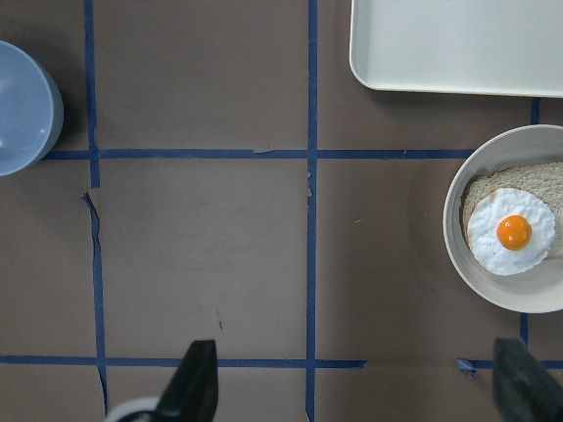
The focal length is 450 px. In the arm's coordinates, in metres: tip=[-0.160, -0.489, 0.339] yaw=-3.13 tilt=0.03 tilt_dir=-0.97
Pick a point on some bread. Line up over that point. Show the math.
Bread: pixel (562, 184)
Where the gripper would land: (332, 215)
Error right in the image ≈ 0.241 m
Error up in the image ≈ 0.034 m
Image right, in the arm's axes = (cos(yaw), sin(yaw)) = (cos(-3.13), sin(-3.13)) = (-1.000, -0.012)
Image up, in the arm's axes = (-sin(yaw), cos(yaw)) = (0.012, -1.000)
Move = error right × image right + error up × image up = 0.241 × (-1.000, -0.012) + 0.034 × (0.012, -1.000) = (-0.241, -0.037) m
Target = tip + move = (-0.160, -0.489) + (-0.241, -0.037) = (-0.401, -0.526) m
Distance to move = √((-0.241)² + (-0.037)²) = 0.244 m
Already lined up (within 0.02 m)? 0.244 ≥ 0.02, so no
